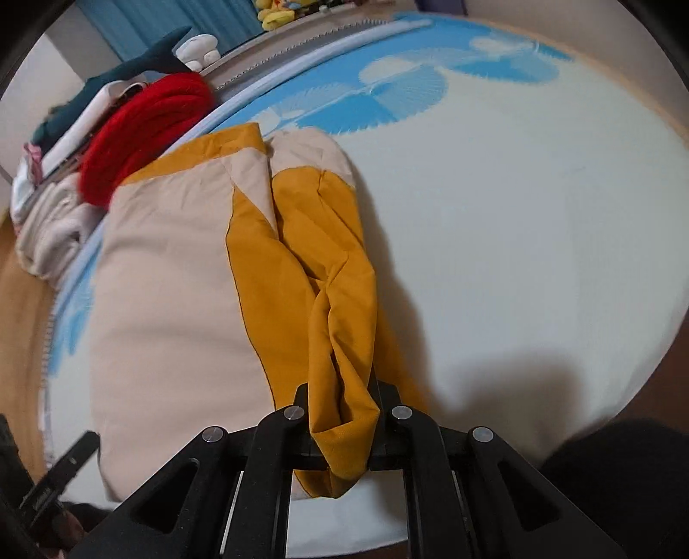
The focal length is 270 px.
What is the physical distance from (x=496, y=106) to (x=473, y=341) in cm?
31.2

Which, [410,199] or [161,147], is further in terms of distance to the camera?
[161,147]

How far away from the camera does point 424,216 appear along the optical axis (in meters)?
0.210

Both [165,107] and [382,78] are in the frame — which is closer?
[382,78]

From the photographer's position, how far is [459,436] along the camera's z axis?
0.067m

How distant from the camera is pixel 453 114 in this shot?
259mm

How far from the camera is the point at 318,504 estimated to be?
0.465 feet

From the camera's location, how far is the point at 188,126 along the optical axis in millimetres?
586

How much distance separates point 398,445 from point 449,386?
0.318ft

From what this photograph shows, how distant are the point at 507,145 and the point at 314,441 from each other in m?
0.308

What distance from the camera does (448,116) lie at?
0.259 m

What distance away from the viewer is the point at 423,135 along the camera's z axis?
0.256 metres

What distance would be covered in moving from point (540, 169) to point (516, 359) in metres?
0.189

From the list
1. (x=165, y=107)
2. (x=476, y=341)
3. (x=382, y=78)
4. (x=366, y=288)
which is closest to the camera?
(x=366, y=288)

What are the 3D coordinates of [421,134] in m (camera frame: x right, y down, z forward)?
(0.086, -0.180, 0.257)

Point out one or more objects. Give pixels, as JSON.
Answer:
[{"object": "beige garment", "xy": [172, 301]}]

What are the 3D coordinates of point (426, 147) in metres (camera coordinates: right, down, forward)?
(0.086, -0.154, 0.245)

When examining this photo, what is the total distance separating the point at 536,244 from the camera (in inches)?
6.55
